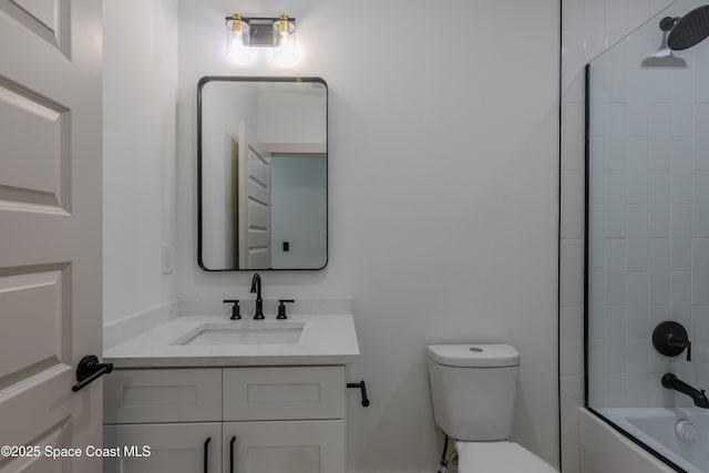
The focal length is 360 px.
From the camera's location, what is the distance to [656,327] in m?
1.49

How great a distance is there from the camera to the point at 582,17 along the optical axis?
165 cm

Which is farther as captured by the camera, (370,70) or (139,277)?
(370,70)

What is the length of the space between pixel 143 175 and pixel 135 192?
3.3 inches

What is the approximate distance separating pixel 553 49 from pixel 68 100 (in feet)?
6.12

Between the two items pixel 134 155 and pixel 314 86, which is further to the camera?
pixel 314 86

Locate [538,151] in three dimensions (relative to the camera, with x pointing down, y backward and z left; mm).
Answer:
(-392, -1658, -848)

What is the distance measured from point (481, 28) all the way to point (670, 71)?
76cm

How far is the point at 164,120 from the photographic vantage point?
1.51 meters

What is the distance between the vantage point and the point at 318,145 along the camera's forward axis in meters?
1.62

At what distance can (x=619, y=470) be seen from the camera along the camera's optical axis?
4.45 feet

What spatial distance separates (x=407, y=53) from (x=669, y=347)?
65.7 inches

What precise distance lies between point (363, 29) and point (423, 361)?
154 centimetres

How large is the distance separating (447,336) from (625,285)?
778 millimetres

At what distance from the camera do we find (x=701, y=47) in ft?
4.24

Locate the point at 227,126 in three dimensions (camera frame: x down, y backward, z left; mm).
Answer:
(-492, -1618, 569)

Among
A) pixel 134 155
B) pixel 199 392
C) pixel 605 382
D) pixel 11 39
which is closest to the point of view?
pixel 11 39

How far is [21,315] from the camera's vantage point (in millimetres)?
709

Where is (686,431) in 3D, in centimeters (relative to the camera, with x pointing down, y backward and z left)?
(75, -140, -128)

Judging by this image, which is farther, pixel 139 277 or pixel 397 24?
pixel 397 24

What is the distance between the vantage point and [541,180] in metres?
1.66

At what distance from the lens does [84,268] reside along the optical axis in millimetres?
872

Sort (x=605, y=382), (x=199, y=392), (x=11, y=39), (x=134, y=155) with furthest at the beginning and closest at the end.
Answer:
(x=605, y=382) > (x=134, y=155) > (x=199, y=392) > (x=11, y=39)
